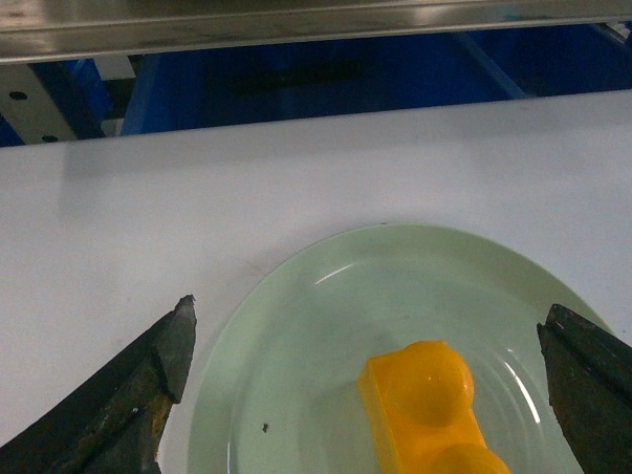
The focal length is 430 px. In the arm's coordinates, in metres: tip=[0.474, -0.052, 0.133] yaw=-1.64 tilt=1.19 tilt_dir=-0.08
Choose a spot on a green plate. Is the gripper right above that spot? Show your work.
Green plate: at (297, 369)
Spot straight below the gripper: (349, 423)
Error right in the image ≈ -0.022 m
Error up in the image ≈ 0.023 m
Image right, in the arm's axes = (cos(yaw), sin(yaw)) = (cos(-1.64), sin(-1.64)) = (-0.069, -0.998)
Image up, in the arm's axes = (-sin(yaw), cos(yaw)) = (0.998, -0.069)
Move = error right · image right + error up · image up = -0.022 · (-0.069, -0.998) + 0.023 · (0.998, -0.069) = (0.024, 0.020) m
Goal = tip + move = (0.474, -0.052) + (0.024, 0.020) = (0.498, -0.032) m
Length of the move = √(0.024² + 0.020²) = 0.031 m
Lined up (within 0.02 m)? 0.031 ≥ 0.02, so no
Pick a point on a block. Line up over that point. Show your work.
Block: at (430, 405)
Spot straight below the gripper: (349, 423)
Error right in the image ≈ 0.023 m
Error up in the image ≈ -0.006 m (as if seen from straight overhead; perspective puts the point's pixel above the landing spot)
Image right, in the arm's axes = (cos(yaw), sin(yaw)) = (cos(-1.64), sin(-1.64)) = (-0.069, -0.998)
Image up, in the arm's axes = (-sin(yaw), cos(yaw)) = (0.998, -0.069)
Move = error right · image right + error up · image up = 0.023 · (-0.069, -0.998) + (-0.006) · (0.998, -0.069) = (-0.008, -0.023) m
Goal = tip + move = (0.474, -0.052) + (-0.008, -0.023) = (0.466, -0.075) m
Length of the move = √((-0.008)² + (-0.023)²) = 0.024 m
Lined up before moving (within 0.02 m)? 0.024 ≥ 0.02, so no
